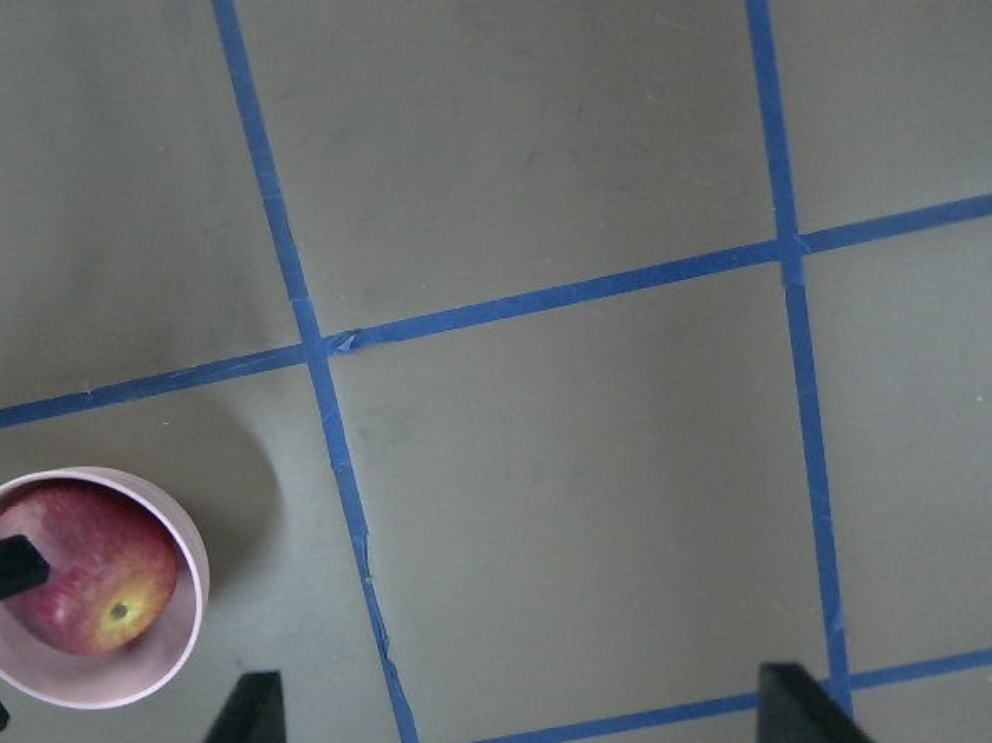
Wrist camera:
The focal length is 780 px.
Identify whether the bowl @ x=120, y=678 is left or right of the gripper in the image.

Left.

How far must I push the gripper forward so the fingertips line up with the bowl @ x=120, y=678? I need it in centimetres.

20.8 cm.

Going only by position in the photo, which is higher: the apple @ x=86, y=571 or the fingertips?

The apple @ x=86, y=571.

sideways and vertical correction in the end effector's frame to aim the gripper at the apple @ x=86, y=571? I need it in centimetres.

Left: 17.7 cm / down: 3.4 cm.

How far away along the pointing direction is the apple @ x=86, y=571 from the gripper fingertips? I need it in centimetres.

17.7 cm.

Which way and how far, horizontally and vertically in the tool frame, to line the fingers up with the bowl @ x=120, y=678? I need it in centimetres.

Left: 17.9 cm / down: 9.8 cm.

